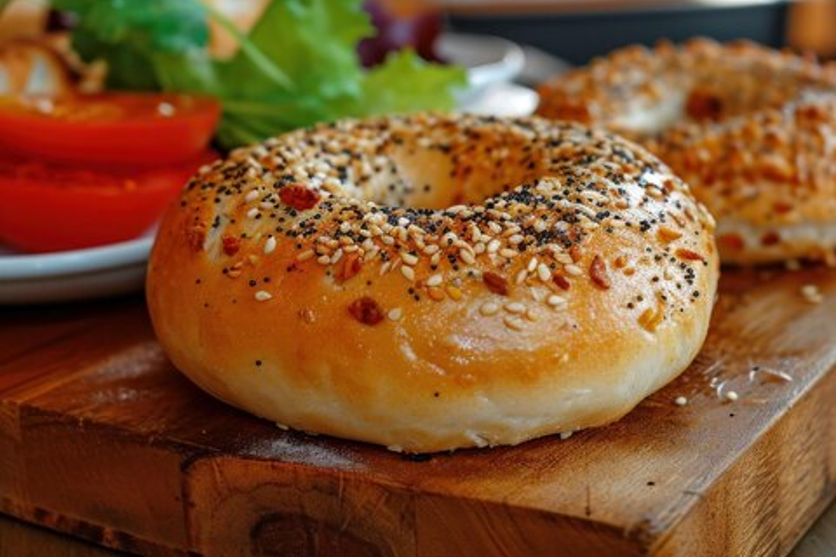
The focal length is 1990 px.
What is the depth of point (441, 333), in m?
0.373
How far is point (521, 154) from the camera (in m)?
0.428
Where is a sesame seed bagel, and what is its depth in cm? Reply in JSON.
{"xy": [434, 277], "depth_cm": 37.7}
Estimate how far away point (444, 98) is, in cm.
50.9
